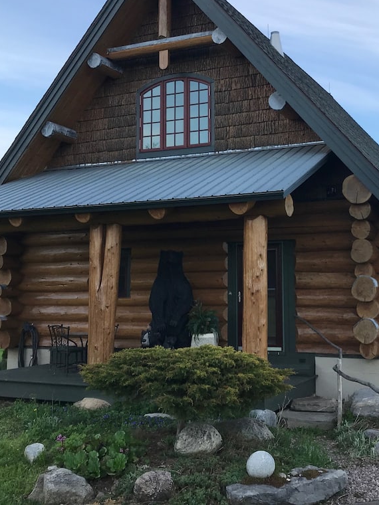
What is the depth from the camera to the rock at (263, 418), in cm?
833.6
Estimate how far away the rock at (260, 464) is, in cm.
643.4
